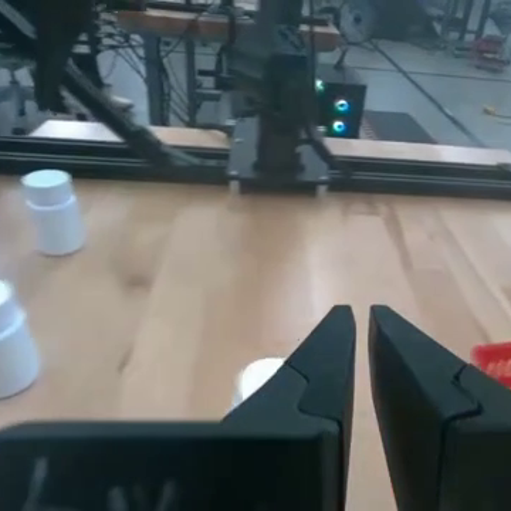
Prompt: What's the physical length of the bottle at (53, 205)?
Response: 0.078 m

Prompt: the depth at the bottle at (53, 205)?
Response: 0.400 m

